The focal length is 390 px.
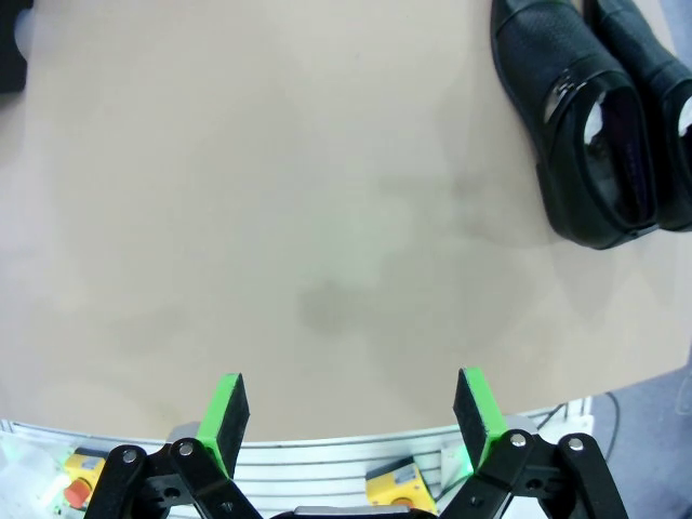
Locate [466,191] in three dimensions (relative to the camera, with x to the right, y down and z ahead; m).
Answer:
(0.099, -0.062, 0.311)

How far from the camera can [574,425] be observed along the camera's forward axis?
0.48 metres

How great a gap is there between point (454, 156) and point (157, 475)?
299 mm

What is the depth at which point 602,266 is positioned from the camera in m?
0.32

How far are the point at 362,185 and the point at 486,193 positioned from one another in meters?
0.10

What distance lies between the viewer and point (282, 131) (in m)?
0.30

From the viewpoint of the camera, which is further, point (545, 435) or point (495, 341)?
point (545, 435)

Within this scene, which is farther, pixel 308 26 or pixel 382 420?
pixel 382 420

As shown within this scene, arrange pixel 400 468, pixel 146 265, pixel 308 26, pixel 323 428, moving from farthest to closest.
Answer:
pixel 400 468 > pixel 323 428 > pixel 146 265 > pixel 308 26

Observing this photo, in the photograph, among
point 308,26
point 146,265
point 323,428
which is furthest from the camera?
point 323,428

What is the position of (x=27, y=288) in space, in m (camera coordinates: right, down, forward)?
(-0.344, 0.023, 0.324)

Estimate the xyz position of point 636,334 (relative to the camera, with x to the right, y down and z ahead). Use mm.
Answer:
(304, 71, 328)

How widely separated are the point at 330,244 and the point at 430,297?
0.10 meters

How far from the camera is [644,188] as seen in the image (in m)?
0.23

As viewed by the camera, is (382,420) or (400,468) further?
(400,468)

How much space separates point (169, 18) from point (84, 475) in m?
0.62

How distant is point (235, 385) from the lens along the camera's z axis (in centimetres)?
12.7

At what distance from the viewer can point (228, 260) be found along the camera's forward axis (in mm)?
319

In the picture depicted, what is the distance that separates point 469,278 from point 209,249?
0.22 metres

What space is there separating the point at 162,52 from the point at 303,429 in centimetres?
37.1

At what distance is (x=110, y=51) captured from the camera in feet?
0.95

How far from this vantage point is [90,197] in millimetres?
311

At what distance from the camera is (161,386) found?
337 millimetres
